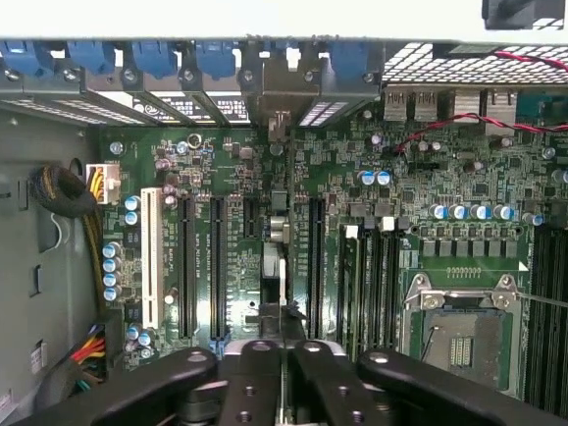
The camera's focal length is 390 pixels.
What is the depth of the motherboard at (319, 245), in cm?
24.9
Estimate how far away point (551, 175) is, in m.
0.241
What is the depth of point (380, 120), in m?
0.238
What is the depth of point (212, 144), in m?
0.242
